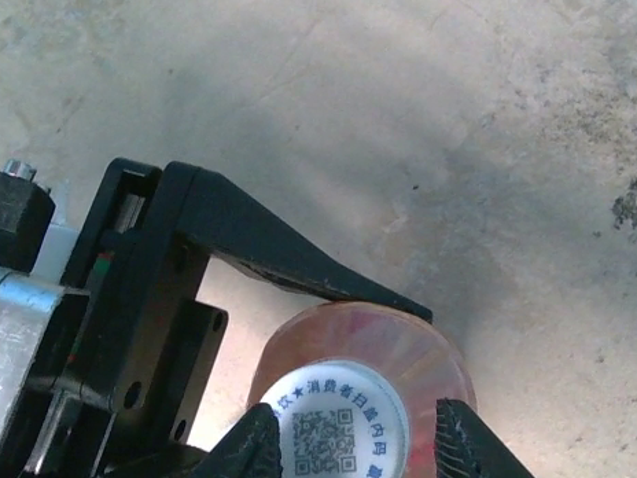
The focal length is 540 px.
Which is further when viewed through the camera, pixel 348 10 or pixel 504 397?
pixel 348 10

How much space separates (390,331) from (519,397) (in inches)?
6.21

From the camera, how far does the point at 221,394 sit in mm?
295

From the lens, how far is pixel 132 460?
160 millimetres

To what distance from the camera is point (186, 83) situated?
1.143ft

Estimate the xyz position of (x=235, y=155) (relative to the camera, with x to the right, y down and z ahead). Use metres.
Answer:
(-0.050, -0.050, 0.329)

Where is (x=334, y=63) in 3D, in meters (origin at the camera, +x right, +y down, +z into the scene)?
(0.010, -0.107, 0.331)

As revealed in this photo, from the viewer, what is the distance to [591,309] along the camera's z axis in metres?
0.27

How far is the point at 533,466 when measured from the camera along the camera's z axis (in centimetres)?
25.6

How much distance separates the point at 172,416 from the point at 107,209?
0.07 metres

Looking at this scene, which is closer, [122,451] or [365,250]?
[122,451]

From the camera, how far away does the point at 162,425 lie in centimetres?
17.6

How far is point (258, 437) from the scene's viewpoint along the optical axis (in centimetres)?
8.2

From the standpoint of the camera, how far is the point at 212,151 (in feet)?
1.09

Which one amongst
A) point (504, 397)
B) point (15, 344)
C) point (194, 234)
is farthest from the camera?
point (504, 397)

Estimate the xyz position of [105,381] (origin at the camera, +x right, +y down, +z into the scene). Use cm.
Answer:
(-5.4, 3.6, 13.8)

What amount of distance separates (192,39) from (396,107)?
0.14 meters

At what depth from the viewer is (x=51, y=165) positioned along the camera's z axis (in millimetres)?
353

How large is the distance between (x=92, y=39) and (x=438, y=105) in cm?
23.7

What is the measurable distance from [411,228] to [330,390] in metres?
0.20

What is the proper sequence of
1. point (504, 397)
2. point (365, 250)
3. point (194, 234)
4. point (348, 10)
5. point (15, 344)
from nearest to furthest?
point (15, 344) < point (194, 234) < point (504, 397) < point (365, 250) < point (348, 10)

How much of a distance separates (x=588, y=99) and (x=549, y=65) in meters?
0.03
